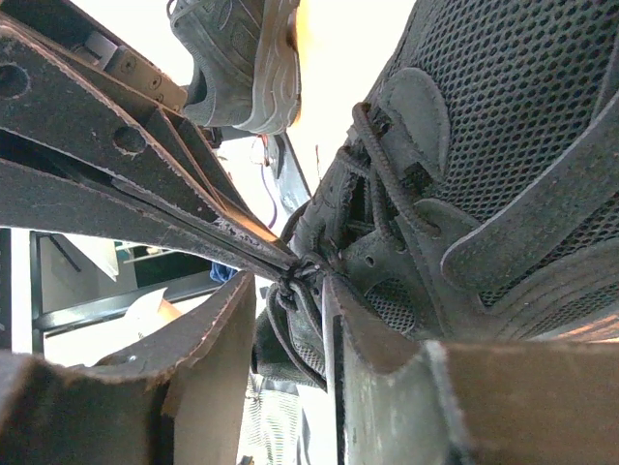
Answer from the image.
[request] If the hand keeps moving straight where it points, how far until the fingertips are level with the shoe at pixel (235, 33)?
[1] 0.134 metres
[2] 0.065 metres
[3] 0.274 metres
[4] 0.032 metres
[reply] 3
[request] How far left/right must the TCP travel to sit in line with the shoe at pixel (235, 33)?
[1] right by 0.054 metres
[2] left by 0.054 metres
[reply] 2
